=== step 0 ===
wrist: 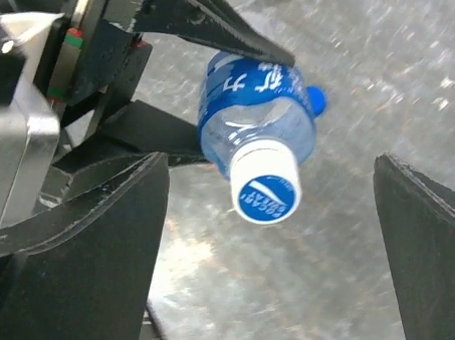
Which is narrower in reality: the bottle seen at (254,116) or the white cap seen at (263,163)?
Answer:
The white cap
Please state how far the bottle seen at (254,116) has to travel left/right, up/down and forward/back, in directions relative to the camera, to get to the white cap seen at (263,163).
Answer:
0.5 cm to the right, then 2.0 cm down, then 2.8 cm back
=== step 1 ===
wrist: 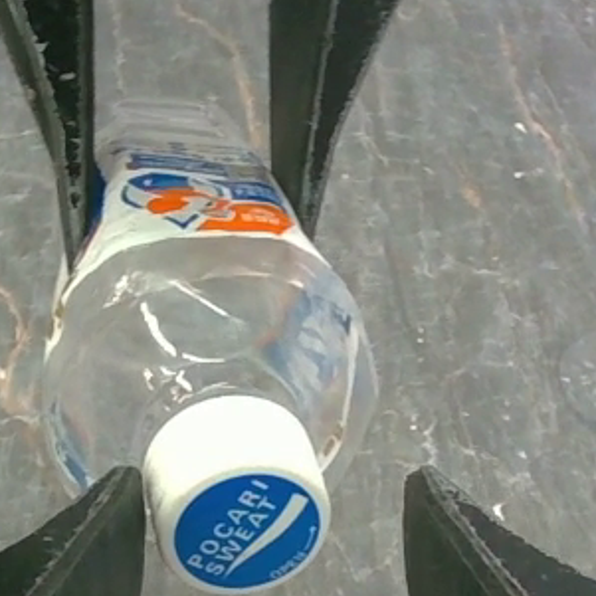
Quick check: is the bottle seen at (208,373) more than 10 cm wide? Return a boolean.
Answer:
False
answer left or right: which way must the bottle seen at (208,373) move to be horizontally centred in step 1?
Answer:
Right
